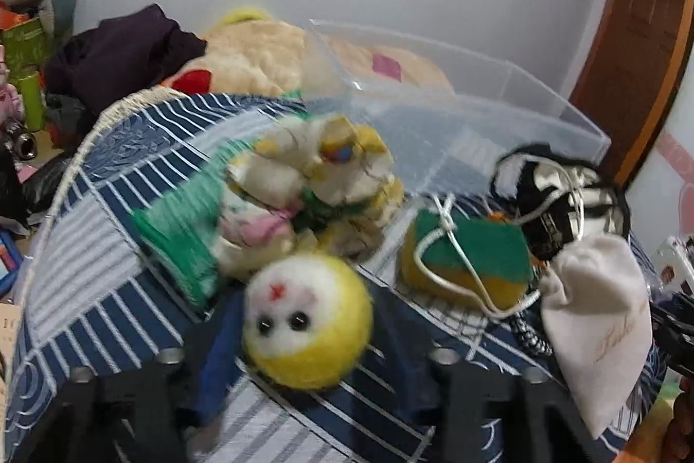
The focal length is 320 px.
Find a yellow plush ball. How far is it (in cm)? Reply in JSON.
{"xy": [306, 330], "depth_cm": 9.1}
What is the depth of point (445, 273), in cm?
13.0
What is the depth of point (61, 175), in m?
0.424
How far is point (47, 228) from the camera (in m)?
0.159
